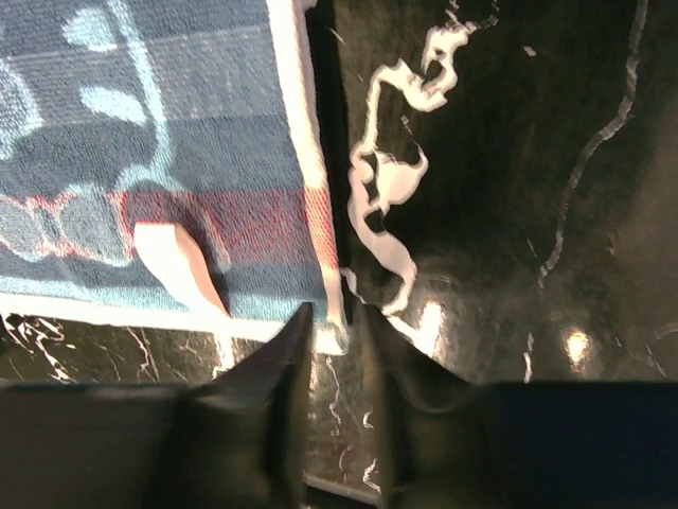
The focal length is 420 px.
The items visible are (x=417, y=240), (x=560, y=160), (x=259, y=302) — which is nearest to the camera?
(x=560, y=160)

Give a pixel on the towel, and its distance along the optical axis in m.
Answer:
(159, 138), 0.137 m

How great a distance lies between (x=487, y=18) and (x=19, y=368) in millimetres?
344

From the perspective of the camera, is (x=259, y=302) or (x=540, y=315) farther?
(x=259, y=302)

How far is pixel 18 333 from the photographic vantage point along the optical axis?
0.835 ft

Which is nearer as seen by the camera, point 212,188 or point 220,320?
point 212,188

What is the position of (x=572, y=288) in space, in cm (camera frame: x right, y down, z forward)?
(7.4, 1.0, 13.3)

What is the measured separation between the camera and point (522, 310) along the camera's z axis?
5.62 inches

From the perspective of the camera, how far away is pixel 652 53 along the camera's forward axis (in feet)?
0.309

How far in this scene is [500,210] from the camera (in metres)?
0.125

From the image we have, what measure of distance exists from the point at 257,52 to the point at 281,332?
0.078 metres

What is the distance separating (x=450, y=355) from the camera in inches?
6.46

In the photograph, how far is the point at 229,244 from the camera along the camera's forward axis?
158 mm

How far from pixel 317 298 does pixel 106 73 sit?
0.336 feet

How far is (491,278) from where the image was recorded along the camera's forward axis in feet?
0.456

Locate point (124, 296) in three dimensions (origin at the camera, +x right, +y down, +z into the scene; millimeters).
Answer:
(-100, 17, 188)

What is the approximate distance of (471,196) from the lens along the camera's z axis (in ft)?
0.411
